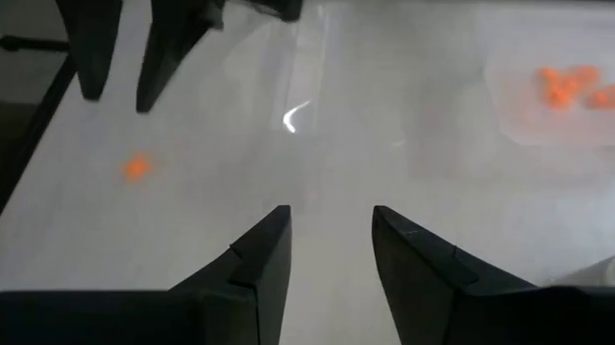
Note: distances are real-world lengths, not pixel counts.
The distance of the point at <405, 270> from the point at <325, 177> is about 23.3 centimetres.
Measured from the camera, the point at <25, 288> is 27.0 centimetres away.
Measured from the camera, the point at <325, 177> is 31.3 centimetres away.
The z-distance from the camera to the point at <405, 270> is 8.1 centimetres.
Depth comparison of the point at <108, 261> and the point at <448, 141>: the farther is the point at <448, 141>.
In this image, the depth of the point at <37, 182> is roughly 31.3 centimetres.
